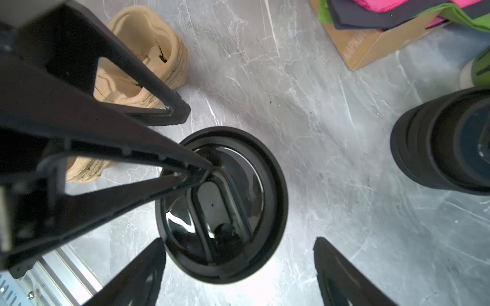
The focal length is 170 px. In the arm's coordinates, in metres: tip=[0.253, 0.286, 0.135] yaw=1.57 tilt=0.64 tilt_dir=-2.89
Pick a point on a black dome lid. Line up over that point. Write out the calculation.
Black dome lid: pixel (222, 204)
Going straight down, the gripper lands at: (237, 246)
Gap right in the picture ≈ -0.008 m
Gap up in the picture ≈ 0.022 m
Picture right, in the arm's axes = (cos(yaw), sin(yaw)) = (cos(1.57), sin(1.57)) = (0.001, 1.000)
Picture up, in the arm's axes = (-sin(yaw), cos(yaw)) = (-1.000, 0.001)
Move = gap right · picture right + gap up · picture up = -0.008 · (0.001, 1.000) + 0.022 · (-1.000, 0.001) = (-0.022, -0.008) m
New position = tip + move = (0.253, 0.286) + (-0.022, -0.008) = (0.231, 0.278) m
Length of the move = √((-0.022)² + (-0.008)²) = 0.023 m
Lined up before moving (within 0.02 m)? 0.023 ≥ 0.02, so no
